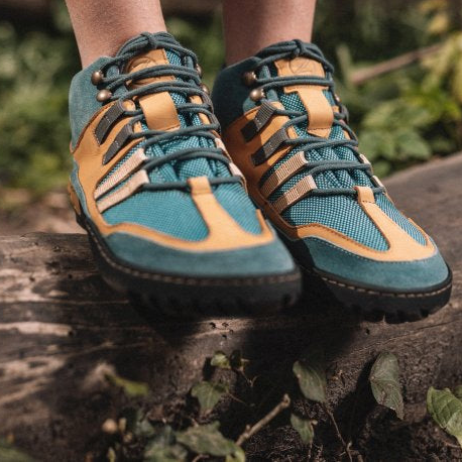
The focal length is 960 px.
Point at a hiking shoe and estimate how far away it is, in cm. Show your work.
Position in the image: (167, 190)
Edge pixels: (103, 59), (230, 313)
Size in the image = √((230 − 103)² + (313 − 59)²) = 284 px
Real size ≈ 19.1 cm
Depth = focal length × real size ÷ size in the image = 960 × 19.1 ÷ 284 = 64.6 cm
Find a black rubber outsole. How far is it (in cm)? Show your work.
Position in the image: (193, 289)
Edge pixels: (98, 268), (292, 305)
Size in the image = √((292 − 98)² + (305 − 268)²) = 197 px
Real size ≈ 12.0 cm
Depth = focal length × real size ÷ size in the image = 960 × 12.0 ÷ 197 = 58.5 cm
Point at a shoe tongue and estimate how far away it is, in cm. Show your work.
Position in the image: (178, 100)
Edge pixels: (142, 34), (192, 177)
Size in the image = √((192 − 142)² + (177 − 34)²) = 151 px
Real size ≈ 10.6 cm
Depth = focal length × real size ÷ size in the image = 960 × 10.6 ÷ 151 = 67.4 cm
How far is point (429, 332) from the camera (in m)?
0.735
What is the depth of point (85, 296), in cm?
65.1
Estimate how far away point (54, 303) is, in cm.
63.9
